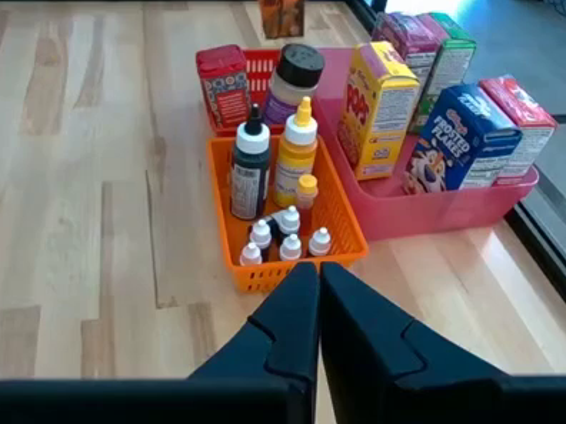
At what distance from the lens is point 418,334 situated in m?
0.071

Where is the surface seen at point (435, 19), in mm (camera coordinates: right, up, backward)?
(169, 214, -511)

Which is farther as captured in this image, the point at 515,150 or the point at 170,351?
the point at 515,150

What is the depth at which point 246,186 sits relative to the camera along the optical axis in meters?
0.410

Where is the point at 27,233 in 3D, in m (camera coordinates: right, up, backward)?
(-0.227, -0.019, -0.411)

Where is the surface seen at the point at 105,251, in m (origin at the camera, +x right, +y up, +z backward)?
(-0.157, -0.035, -0.408)

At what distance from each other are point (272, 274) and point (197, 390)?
33.9 centimetres

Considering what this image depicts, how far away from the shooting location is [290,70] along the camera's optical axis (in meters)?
0.436

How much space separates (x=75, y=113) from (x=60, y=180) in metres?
0.109

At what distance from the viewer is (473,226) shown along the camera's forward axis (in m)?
0.469

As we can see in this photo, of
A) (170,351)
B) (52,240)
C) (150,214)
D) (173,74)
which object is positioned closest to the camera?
(170,351)

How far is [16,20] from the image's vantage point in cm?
64.5

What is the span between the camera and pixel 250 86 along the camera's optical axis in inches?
22.85

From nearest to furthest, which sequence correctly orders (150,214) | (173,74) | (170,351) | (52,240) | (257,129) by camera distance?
(170,351), (257,129), (52,240), (150,214), (173,74)

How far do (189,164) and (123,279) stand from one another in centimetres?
15.1

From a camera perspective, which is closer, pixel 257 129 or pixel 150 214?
pixel 257 129

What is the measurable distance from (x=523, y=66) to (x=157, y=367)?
276.2 centimetres

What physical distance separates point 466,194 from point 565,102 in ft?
7.761

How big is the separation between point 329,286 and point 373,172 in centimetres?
41.7

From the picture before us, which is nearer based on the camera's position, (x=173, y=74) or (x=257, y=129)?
(x=257, y=129)

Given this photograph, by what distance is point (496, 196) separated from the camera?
0.434 m

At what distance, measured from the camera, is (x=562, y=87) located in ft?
7.952

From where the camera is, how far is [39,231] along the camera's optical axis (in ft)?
1.358
